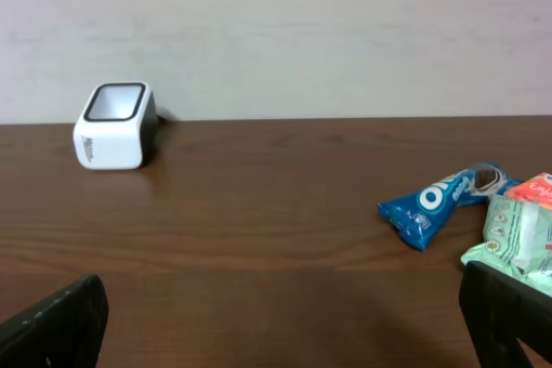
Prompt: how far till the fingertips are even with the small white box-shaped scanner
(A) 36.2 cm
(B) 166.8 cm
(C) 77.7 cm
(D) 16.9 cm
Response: (A)

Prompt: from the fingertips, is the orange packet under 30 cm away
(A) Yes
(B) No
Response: (B)

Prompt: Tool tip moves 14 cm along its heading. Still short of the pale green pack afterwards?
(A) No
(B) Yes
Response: (B)

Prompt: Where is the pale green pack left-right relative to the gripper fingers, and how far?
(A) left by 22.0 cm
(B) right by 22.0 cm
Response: (B)

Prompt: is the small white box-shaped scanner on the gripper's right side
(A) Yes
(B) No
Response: (B)

